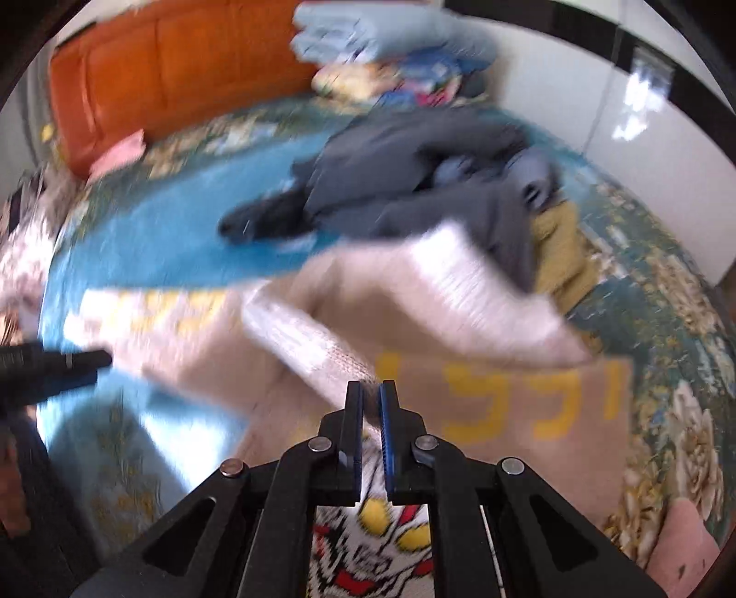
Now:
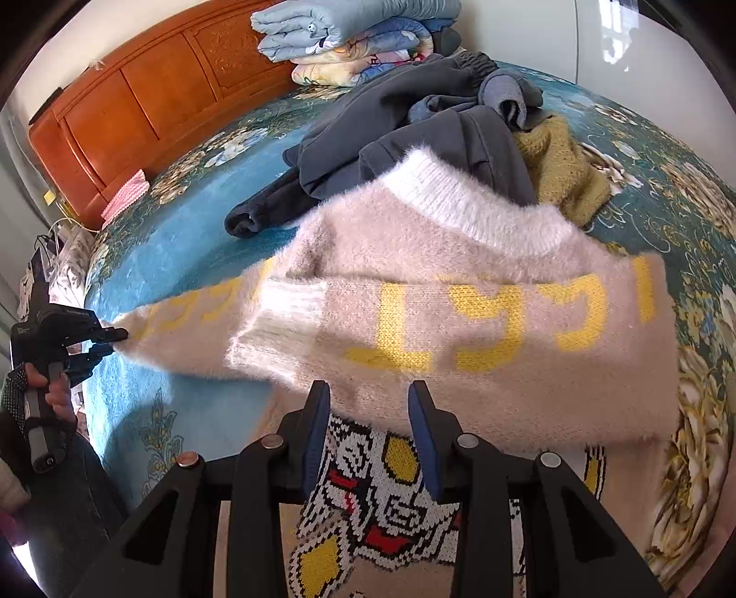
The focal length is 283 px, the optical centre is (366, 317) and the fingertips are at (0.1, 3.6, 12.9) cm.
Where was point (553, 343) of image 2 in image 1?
[528, 429]
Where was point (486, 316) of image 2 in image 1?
[473, 396]
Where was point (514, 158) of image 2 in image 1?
[524, 242]
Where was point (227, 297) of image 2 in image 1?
[207, 309]
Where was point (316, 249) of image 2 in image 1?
[319, 294]
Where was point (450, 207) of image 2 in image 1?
[466, 290]
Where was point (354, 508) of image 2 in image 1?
[325, 552]
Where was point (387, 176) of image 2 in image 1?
[414, 244]
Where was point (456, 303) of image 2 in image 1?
[448, 380]
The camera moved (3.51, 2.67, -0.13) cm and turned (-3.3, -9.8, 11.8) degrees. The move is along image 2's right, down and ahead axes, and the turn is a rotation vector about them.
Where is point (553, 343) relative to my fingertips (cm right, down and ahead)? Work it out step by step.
Same point in image 1: (528, 429)
Lens distortion: too large to triangulate
Depth by eye ~ 14.5 cm
Right of the camera ~ 11.4 cm
Down from the camera ~ 1.6 cm
Offset = (right, down, depth) - fingertips = (11.4, 1.6, 14.5) - (0.1, 3.6, 12.9) = (11.3, -2.0, 1.6) cm
Between the fingers? no
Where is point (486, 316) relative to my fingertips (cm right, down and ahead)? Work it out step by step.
Same point in image 1: (473, 396)
Lens distortion: small
With the camera's turn undone = (473, 396) rotated by (3.3, 9.8, -11.8) degrees = (545, 355)
Disparity in x = 545 - 486 = 59 px
Pixels from centre = 545 - 366 = 179 px
Depth = (focal length * move right - pixels from centre * move ahead) / disparity = (283 * 3.51 - 179 * (-0.13)) / 59 = (993.33 - (-23.27)) / 59 = 1016.6 / 59 = 17.2 cm
Right of the camera ~ 7.8 cm
Down from the camera ~ -0.1 cm
Offset = (right, down, depth) - fingertips = (7.8, -0.1, 17.2) - (0.1, 3.6, 12.9) = (7.7, -3.7, 4.3) cm
Between the fingers? no
